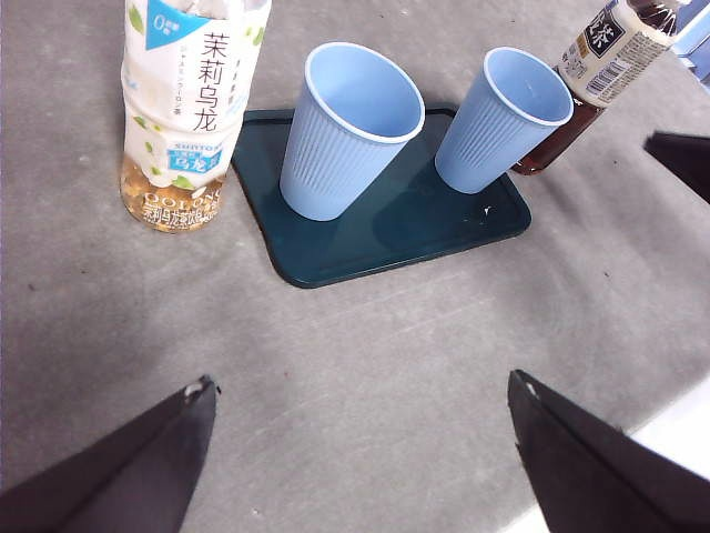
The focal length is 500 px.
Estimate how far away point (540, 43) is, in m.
0.696
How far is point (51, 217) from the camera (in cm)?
31.4
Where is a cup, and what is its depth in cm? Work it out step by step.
Pixel: (361, 108)
Edges: (336, 217), (374, 51)
Apparent size = √((374 - 336)² + (217 - 51)²) = 170 px
Real size ≈ 11.9 cm
Depth = focal length × real size / apparent size = 500 × 11.9 / 170 = 35.0 cm
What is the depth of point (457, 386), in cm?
37.4
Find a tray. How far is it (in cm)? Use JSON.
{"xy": [411, 219], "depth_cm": 43.3}
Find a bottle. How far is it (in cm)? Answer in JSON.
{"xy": [629, 32], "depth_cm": 39.5}
